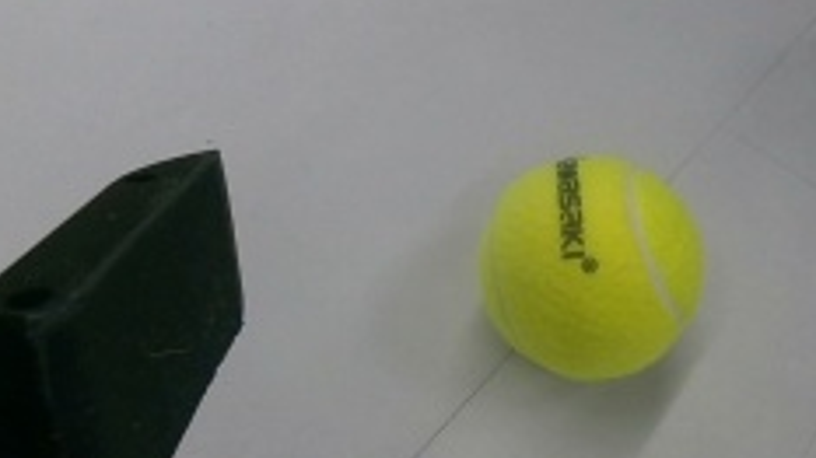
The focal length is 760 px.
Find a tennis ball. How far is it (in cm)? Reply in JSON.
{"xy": [590, 249], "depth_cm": 19.9}
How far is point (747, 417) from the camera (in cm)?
24.5
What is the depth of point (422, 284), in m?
0.258
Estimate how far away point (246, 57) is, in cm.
30.7
